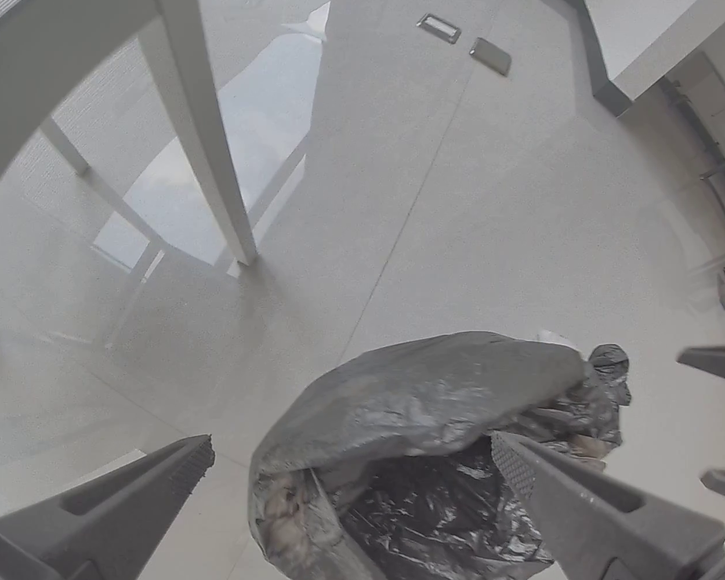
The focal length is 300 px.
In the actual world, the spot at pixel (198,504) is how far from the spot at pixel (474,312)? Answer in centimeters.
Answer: 47.6 cm
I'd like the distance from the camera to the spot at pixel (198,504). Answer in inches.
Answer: 11.7 in
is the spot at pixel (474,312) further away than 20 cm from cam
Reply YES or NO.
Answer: YES
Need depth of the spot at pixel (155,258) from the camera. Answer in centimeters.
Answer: 35.6 cm
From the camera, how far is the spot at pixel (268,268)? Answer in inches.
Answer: 15.5 in
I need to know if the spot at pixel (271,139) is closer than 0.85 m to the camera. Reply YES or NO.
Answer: YES
